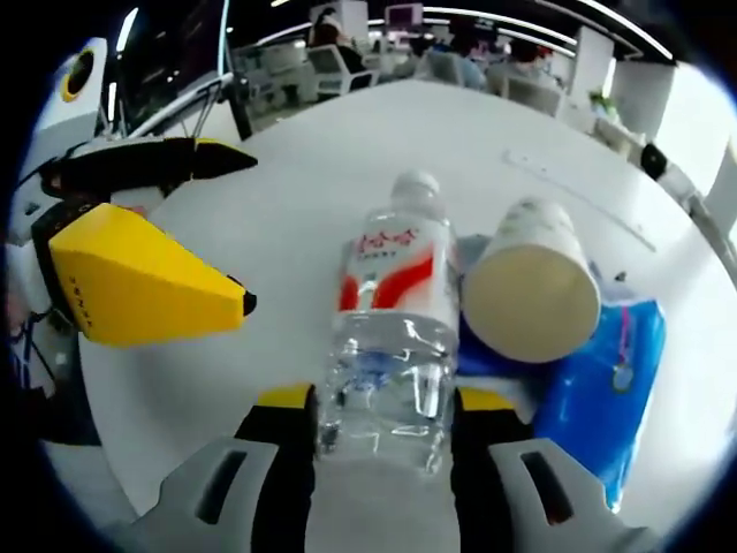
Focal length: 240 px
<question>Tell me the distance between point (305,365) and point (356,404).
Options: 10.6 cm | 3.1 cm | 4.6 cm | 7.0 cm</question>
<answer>7.0 cm</answer>
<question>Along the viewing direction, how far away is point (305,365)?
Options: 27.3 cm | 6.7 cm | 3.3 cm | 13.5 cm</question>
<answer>13.5 cm</answer>
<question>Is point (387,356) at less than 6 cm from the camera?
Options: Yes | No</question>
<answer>No</answer>
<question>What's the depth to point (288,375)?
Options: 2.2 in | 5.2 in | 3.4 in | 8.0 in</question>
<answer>5.2 in</answer>
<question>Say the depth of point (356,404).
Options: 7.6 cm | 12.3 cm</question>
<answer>7.6 cm</answer>
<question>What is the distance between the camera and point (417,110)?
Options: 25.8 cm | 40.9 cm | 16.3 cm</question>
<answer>40.9 cm</answer>
